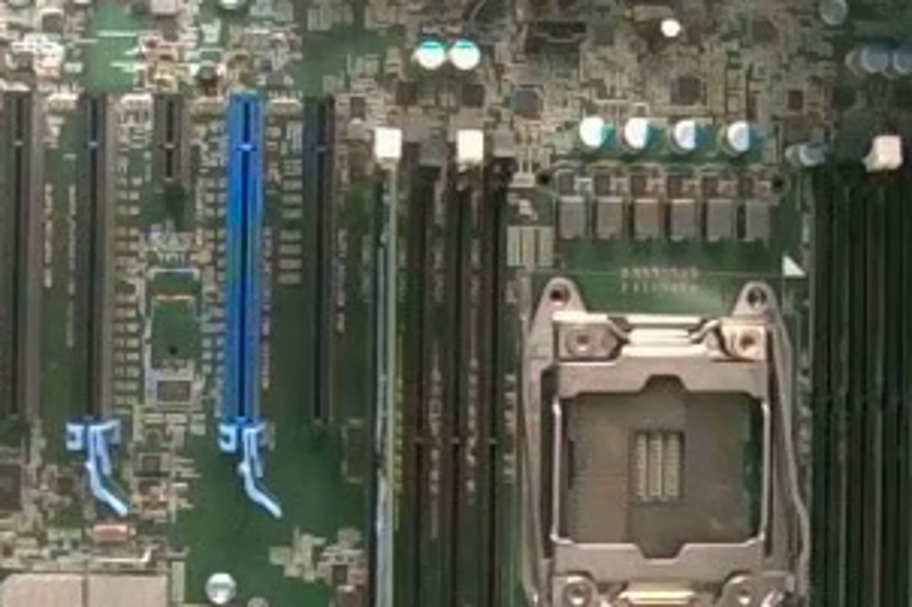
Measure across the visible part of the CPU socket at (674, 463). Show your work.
Actual size ≈ 7.0 cm
Endpoints: (526, 463), (777, 463)
Size in pixels = 777 − 526 = 251 px
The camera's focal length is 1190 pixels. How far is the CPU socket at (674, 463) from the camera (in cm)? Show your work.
Distance from the camera = focal length × actual size ÷ size in pixels = 1190 × 7.0 ÷ 251 = 33.2 cm
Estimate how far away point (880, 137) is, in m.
0.323
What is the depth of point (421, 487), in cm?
33.2
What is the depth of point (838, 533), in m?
0.337
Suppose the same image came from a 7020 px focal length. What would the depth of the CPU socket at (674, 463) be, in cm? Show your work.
Distance from the camera = focal length × actual size ÷ size in pixels = 7020 × 7.0 ÷ 251 = 195.8 cm
